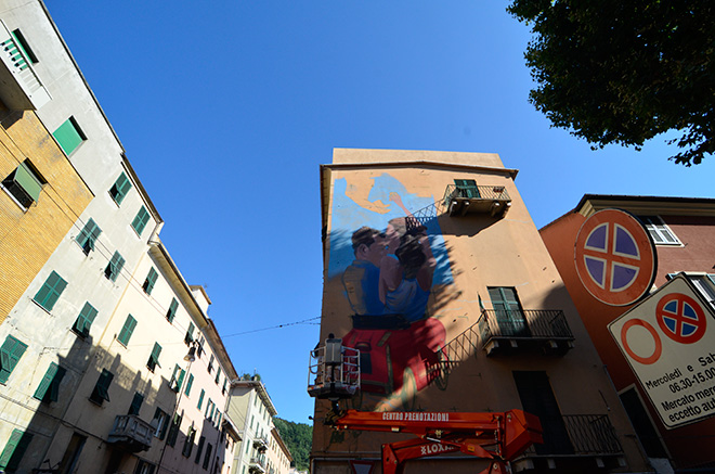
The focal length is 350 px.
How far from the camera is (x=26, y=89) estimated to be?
1372 cm

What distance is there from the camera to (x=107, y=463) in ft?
58.0

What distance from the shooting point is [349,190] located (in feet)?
66.2

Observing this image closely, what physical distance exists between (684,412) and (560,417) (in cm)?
1180

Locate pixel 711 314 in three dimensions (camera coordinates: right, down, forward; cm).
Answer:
(259, 56, 257)

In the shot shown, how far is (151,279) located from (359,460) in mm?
18203

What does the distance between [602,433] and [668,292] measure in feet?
41.0

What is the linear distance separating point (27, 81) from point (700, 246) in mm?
31146

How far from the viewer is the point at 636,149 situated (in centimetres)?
1300

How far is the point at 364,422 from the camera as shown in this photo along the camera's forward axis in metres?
7.34

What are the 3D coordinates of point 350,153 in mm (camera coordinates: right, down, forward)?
(-457, -5409, 22734)

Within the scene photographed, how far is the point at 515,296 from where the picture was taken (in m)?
15.8

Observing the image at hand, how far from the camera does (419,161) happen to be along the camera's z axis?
21688 mm

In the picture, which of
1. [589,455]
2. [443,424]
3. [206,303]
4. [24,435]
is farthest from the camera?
[206,303]

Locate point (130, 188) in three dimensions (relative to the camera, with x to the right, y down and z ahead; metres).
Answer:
(-13.60, -2.92, 21.02)

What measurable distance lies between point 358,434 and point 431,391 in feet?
10.1

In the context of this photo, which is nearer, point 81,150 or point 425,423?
point 425,423

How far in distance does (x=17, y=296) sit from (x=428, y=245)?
1727cm

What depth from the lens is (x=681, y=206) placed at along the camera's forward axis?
60.8ft

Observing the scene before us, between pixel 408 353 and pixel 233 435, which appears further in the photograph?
pixel 233 435

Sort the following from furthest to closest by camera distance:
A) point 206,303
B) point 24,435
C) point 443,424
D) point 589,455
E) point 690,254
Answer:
point 206,303, point 690,254, point 24,435, point 589,455, point 443,424

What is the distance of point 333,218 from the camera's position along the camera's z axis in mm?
18609

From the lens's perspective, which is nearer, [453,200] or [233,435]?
[453,200]
